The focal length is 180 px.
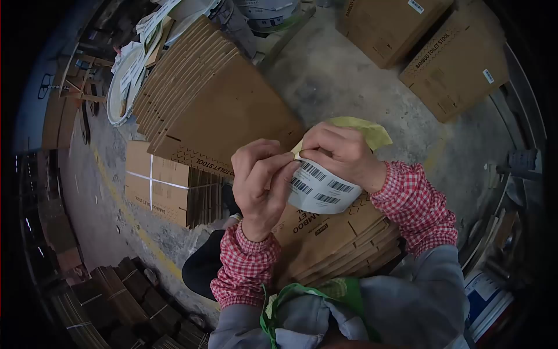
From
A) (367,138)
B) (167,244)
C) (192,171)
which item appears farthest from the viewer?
(167,244)

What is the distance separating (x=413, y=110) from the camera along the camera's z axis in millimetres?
632

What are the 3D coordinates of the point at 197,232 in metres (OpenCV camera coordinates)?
(-0.489, 0.298, 0.892)

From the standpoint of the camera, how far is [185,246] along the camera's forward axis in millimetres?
923

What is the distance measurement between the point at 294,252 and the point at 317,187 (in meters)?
0.211

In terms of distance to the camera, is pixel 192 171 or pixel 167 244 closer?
pixel 192 171

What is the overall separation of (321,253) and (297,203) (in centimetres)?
14.6

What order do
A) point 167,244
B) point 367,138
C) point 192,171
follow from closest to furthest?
point 367,138 → point 192,171 → point 167,244

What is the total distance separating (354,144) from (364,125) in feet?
0.578

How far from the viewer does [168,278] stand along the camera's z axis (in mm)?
1011

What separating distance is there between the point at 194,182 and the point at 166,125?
33.8cm

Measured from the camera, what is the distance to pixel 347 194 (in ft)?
0.885

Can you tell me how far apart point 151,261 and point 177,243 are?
469 mm

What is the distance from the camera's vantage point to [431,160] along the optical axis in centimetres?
63.7

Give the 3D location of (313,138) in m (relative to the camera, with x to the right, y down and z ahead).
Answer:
(0.034, -0.048, 0.205)

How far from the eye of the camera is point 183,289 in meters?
0.990

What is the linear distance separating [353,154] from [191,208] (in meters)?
0.666

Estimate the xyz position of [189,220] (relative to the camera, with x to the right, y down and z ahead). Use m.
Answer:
(-0.389, 0.167, 0.650)

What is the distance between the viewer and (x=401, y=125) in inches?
25.87

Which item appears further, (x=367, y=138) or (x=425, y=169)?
(x=425, y=169)

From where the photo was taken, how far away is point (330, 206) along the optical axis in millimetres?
280

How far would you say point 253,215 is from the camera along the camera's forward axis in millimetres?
211
